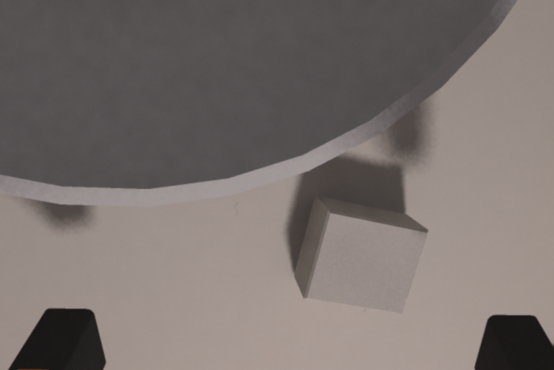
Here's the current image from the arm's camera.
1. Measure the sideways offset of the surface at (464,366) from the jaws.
5.8 cm to the right
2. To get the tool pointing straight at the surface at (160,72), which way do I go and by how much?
2.9 cm to the left, then 5.1 cm up
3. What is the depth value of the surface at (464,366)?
16.8 cm
